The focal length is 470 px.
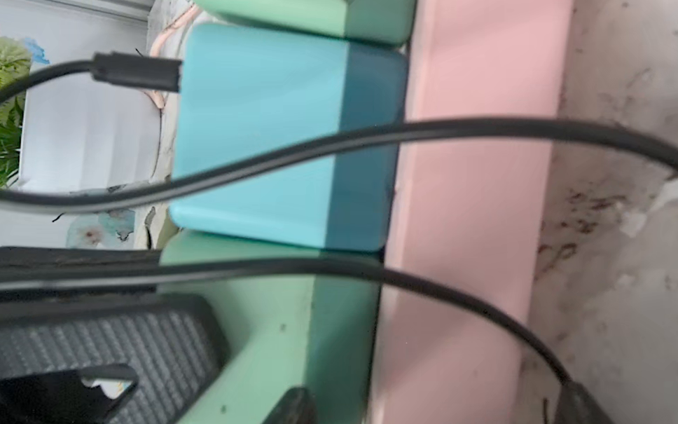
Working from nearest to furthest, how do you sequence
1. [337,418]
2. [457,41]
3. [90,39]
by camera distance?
[457,41] < [337,418] < [90,39]

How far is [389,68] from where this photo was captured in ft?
0.265

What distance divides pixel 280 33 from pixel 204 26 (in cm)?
1.3

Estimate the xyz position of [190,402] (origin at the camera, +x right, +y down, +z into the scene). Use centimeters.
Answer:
(-2.4, 3.0, 9.1)

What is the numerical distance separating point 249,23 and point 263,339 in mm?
53

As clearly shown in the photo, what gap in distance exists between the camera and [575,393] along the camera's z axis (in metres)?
0.079

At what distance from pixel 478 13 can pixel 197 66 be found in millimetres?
49

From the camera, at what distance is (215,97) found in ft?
0.278

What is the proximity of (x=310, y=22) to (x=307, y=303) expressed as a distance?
0.153ft

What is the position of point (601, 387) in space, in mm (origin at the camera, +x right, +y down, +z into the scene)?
(54, 33, 93)

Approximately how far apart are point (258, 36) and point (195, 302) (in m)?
0.045

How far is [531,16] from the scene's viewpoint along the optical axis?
0.232 feet

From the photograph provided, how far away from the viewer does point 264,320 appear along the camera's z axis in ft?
0.300

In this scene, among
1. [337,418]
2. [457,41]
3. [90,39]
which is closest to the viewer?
[457,41]

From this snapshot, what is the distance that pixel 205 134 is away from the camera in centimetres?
8.6

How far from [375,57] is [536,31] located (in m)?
0.028

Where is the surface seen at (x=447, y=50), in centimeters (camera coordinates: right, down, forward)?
(1.8, -2.5, 7.3)

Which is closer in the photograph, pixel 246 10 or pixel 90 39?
pixel 246 10

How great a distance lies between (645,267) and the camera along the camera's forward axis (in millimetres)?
84

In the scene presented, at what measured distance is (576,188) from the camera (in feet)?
0.314

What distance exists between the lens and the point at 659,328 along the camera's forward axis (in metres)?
0.082

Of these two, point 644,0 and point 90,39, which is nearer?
point 644,0

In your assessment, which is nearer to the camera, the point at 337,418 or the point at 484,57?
the point at 484,57
